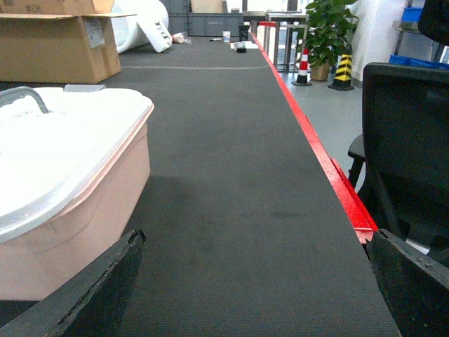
Tell me how much farther the gripper must advance to line up with the box seen at 77,225. [inches]
Answer:
Approximately 4.8 inches
What's the horizontal offset of the box seen at 77,225 from the tool tip in this view (inches)?
Answer:
Left: 6.0 inches
